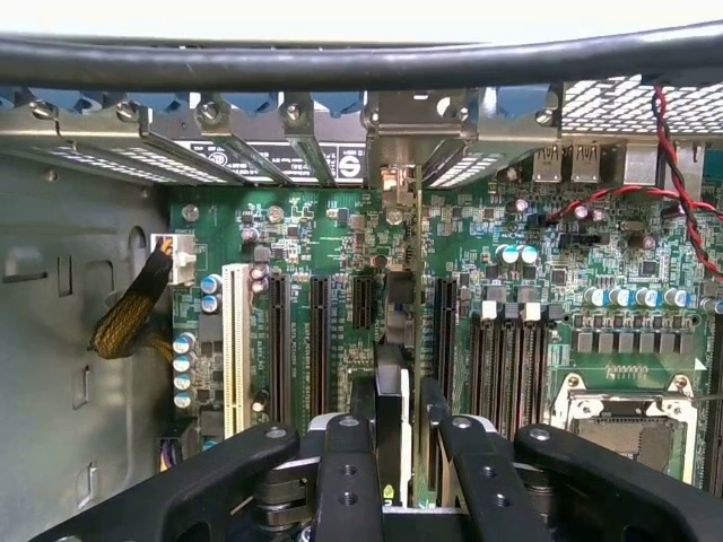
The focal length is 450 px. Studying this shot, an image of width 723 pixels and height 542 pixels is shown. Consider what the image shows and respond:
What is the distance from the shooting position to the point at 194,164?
0.156m

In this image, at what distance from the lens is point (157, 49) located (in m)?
0.070

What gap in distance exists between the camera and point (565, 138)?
7.33 inches

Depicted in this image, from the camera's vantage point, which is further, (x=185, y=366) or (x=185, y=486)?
(x=185, y=366)

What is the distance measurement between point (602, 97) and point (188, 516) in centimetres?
15.1

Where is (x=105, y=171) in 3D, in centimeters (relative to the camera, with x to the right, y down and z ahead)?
(-9.0, -3.7, 15.4)

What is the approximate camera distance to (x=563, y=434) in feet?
0.348

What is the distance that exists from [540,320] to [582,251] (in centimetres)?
4.3

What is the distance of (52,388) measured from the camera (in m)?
0.149

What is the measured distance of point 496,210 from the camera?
0.220m

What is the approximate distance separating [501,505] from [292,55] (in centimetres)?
8.3

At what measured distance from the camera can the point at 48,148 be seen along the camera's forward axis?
0.120m

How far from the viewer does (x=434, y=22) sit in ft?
0.216

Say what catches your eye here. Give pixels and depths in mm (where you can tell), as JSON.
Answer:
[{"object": "green motherboard", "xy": [306, 226], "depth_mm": 221}, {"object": "gpu", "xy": [395, 323]}, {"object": "CPU socket", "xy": [620, 417], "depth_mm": 226}]

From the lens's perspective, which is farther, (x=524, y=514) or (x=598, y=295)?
(x=598, y=295)

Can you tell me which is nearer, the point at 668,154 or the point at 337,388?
the point at 668,154

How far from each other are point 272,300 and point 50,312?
0.303ft

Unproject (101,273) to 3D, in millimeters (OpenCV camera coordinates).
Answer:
(-104, -1, 176)
